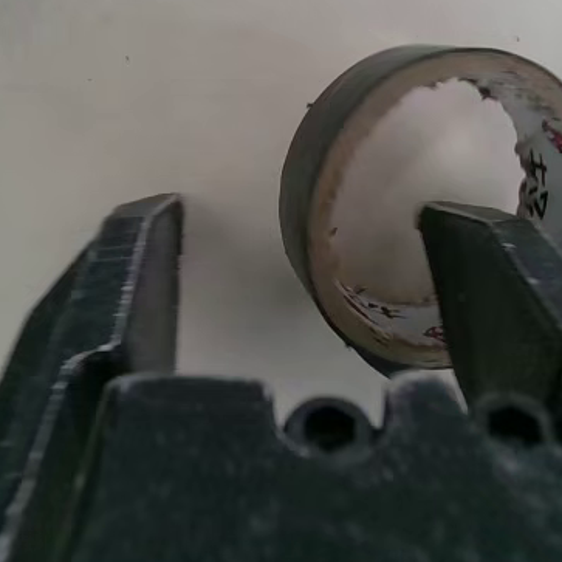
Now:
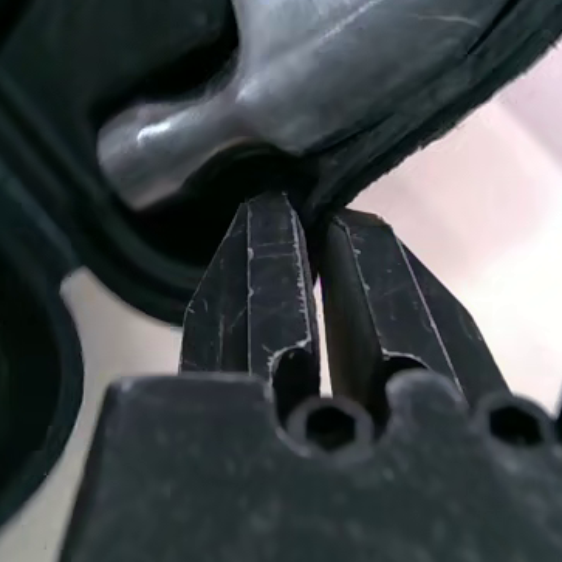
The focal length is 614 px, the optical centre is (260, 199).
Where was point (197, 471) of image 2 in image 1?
on the gripper
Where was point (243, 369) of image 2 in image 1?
on the gripper
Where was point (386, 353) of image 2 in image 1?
on the gripper
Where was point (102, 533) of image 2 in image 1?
on the gripper
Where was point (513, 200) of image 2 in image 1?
out of view
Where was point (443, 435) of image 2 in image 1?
on the gripper
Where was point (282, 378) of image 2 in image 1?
on the gripper
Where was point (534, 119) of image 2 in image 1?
out of view
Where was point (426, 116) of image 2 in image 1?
out of view
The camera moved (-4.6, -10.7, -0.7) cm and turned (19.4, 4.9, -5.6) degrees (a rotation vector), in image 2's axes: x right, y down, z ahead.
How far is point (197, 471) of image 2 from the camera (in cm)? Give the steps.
Match in image 1: it moves with the camera, so can't triangulate
Depth by eye: about 4.7 cm
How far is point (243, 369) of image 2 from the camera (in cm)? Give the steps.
Match in image 1: it moves with the camera, so can't triangulate
Depth by eye: about 6.1 cm
